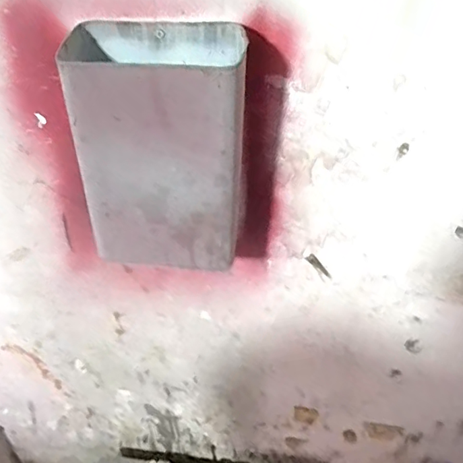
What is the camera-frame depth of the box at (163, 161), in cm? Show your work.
Edge pixels: (156, 21), (156, 266)
True span across the line of sight: about 26.8 cm
Span in the image = 266 - 21 = 245 px
Focal length: about 530 px
Distance = focal length * true span / span in the image = 530 * 26.8 / 245 = 58.0 cm
